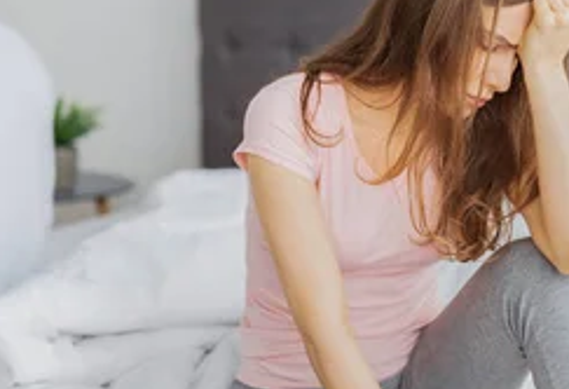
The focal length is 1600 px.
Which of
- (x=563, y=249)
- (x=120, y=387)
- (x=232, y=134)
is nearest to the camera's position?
(x=563, y=249)

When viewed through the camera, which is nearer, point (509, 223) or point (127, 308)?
point (509, 223)

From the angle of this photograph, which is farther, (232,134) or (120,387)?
(232,134)

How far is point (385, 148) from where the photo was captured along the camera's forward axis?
1.76 metres

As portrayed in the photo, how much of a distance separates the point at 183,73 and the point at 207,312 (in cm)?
164

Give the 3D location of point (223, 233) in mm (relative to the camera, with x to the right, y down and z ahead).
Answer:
(-96, 61, 2513)

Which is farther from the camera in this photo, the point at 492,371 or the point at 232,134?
the point at 232,134

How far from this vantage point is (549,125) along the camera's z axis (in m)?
1.71

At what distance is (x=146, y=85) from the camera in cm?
401

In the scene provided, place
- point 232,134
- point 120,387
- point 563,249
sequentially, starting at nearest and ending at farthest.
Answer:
point 563,249, point 120,387, point 232,134

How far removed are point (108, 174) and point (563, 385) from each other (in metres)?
2.42

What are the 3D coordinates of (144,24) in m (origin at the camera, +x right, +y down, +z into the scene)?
(-0.35, -0.42, 3.98)

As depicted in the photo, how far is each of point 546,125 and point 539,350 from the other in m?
0.24

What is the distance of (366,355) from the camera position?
1.83 metres

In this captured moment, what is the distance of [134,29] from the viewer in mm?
4008

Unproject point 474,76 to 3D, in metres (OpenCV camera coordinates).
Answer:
(0.20, -0.13, 1.70)

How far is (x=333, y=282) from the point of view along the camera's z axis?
5.52 ft

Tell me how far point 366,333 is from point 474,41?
1.22 ft

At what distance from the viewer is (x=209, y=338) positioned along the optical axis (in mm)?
2308

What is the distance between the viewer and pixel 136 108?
4.04 m

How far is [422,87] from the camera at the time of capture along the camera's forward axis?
1.71 m

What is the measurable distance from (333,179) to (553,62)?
0.27 meters

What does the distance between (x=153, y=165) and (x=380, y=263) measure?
7.43ft
